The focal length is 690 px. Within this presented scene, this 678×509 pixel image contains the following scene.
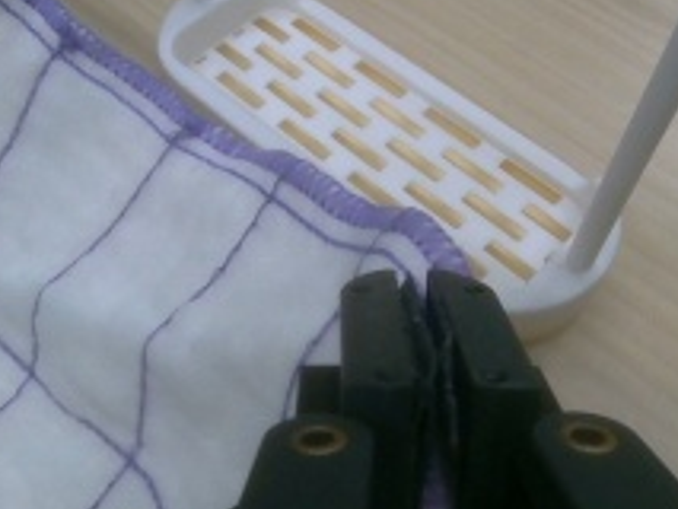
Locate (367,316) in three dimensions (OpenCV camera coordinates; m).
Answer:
(0.004, 0.008, 0.093)

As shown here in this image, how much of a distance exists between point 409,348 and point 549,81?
0.638ft

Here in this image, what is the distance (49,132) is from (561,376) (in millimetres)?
162

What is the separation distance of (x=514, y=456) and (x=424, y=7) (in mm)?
233

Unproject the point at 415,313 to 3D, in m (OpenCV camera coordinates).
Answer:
(0.012, 0.009, 0.105)

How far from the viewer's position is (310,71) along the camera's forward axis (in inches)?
9.50

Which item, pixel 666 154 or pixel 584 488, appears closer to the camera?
pixel 584 488

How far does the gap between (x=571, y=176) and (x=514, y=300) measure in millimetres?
54

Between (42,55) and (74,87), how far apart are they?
1.5cm

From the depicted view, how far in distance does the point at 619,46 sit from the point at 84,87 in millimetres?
190

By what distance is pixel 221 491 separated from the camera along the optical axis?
0.172 m

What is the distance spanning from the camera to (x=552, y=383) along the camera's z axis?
0.195 m

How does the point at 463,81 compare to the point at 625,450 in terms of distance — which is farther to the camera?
the point at 463,81

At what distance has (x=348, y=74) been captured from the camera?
24.0cm

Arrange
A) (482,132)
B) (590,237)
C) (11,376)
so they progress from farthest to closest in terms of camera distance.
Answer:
(482,132) > (11,376) > (590,237)

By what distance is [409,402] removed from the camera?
0.251ft

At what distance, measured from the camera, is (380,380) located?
3.07 inches

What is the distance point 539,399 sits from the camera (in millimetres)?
74

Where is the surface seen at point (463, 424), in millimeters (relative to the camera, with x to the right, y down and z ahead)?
(14, 19, 77)

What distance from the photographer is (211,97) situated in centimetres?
22.2

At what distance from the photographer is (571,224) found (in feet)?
0.677

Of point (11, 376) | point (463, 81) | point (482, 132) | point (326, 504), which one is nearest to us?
point (326, 504)

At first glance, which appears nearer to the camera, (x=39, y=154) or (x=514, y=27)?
(x=39, y=154)
